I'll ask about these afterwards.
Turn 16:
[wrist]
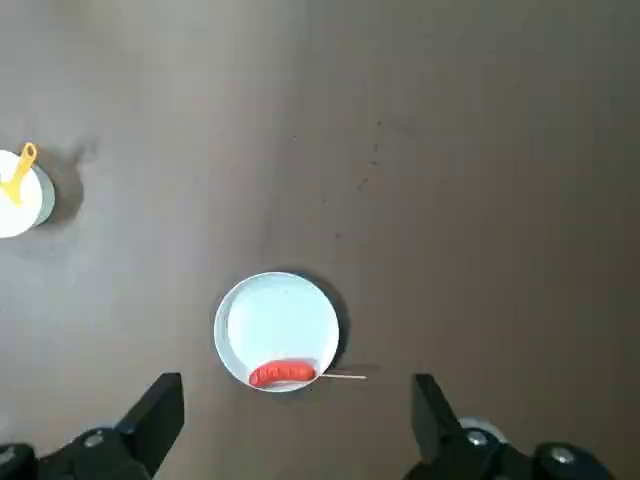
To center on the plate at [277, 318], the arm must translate left.
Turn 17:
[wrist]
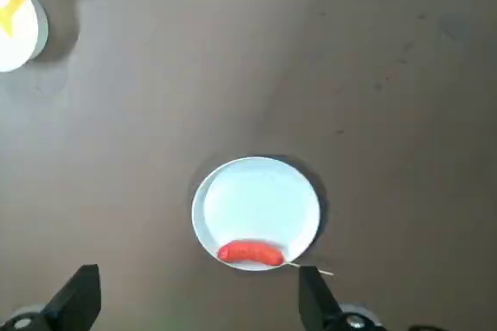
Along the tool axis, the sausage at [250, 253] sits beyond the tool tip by 32.7 centimeters.
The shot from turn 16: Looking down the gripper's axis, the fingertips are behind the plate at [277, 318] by 41.6 centimeters.
